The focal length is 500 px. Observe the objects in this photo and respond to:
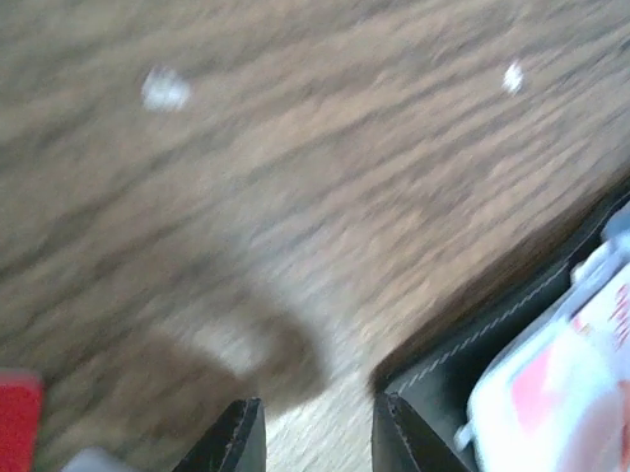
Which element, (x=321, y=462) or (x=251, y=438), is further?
(x=321, y=462)

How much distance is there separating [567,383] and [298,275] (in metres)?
0.077

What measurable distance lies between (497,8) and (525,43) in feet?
0.038

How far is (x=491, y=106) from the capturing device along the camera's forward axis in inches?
4.31

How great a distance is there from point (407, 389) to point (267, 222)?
0.165 feet

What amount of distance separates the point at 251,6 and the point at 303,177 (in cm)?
2.9

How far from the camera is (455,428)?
0.117 metres

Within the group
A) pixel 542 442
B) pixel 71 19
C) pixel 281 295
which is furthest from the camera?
pixel 542 442

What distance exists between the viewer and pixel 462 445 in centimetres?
11.5

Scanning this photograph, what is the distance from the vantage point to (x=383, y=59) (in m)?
0.094

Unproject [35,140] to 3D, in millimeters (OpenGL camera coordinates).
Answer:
(-39, 13, -70)

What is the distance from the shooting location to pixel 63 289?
2.98 inches

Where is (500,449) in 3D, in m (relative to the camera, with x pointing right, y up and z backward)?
(0.043, -0.049, -0.113)

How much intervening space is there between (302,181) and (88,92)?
38mm

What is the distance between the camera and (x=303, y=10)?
85mm

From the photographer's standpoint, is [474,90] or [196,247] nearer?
[196,247]

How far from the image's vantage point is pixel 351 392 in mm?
108

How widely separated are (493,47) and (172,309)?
84 millimetres

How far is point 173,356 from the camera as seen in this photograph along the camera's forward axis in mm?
86

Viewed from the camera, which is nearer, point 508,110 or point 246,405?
point 246,405

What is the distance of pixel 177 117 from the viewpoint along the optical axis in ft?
0.258

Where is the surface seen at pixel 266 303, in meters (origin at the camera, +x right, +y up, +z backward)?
(-0.009, -0.013, -0.093)

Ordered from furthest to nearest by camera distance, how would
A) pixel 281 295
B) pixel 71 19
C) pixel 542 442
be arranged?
pixel 542 442, pixel 281 295, pixel 71 19
